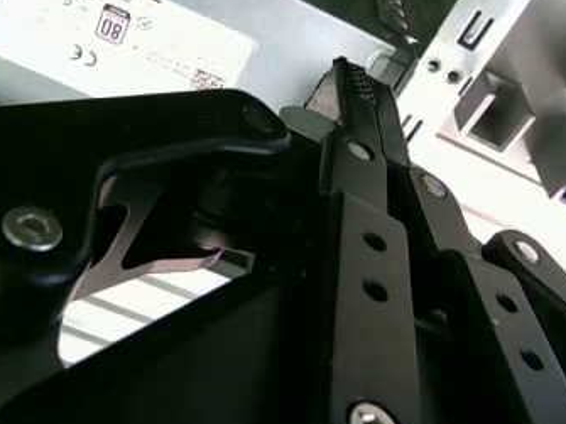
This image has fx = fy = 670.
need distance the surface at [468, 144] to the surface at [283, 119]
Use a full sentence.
As the crow flies, the surface at [468, 144] to the surface at [283, 119] is 29.9 centimeters.

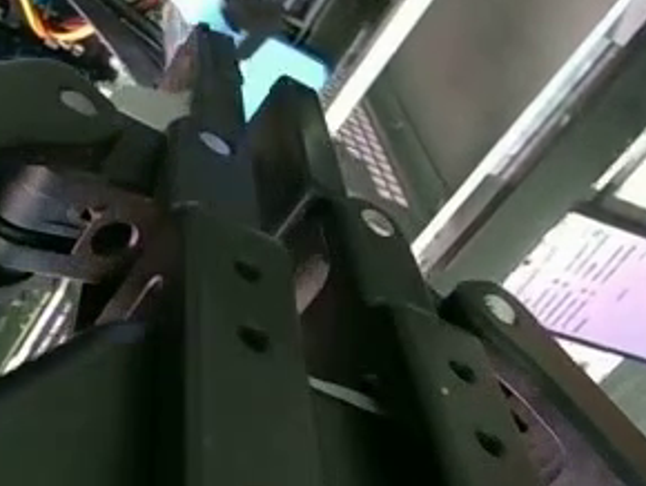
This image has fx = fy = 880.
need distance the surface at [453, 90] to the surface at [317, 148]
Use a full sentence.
As the crow flies, the surface at [453, 90] to the surface at [317, 148] is 18.2 centimeters.

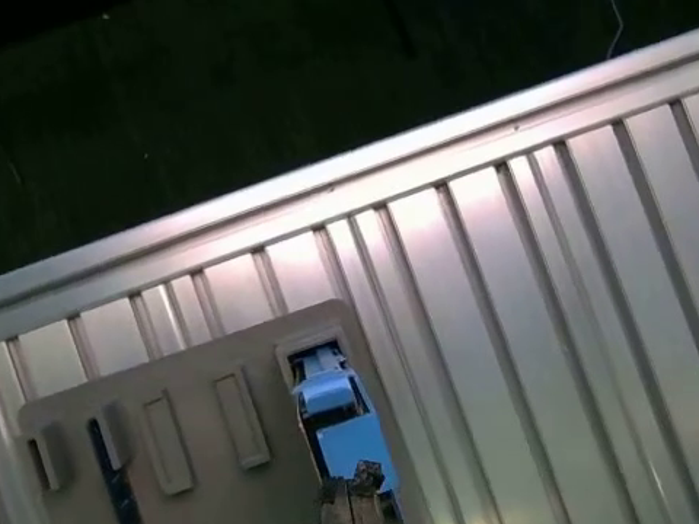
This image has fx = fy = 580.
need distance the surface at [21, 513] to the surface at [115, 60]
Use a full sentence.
As the crow flies, the surface at [21, 513] to the surface at [115, 60] is 102.9 centimeters.

